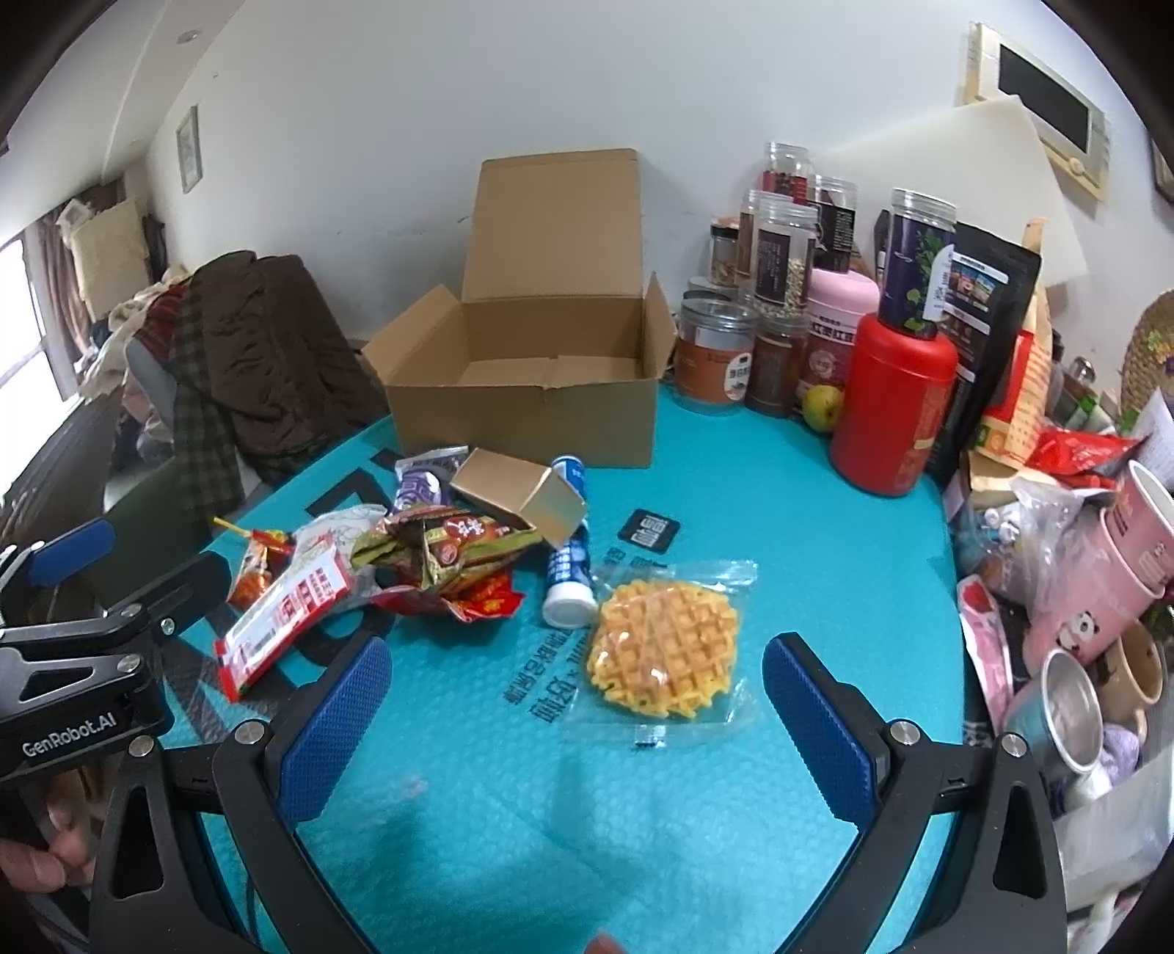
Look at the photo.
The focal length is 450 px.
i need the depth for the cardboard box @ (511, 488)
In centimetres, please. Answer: ~27.7 centimetres
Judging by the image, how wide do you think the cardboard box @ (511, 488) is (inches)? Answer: ~1.6 inches
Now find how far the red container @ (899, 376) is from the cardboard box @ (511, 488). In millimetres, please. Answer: ~310 millimetres
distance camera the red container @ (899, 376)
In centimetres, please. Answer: ~28.4 centimetres
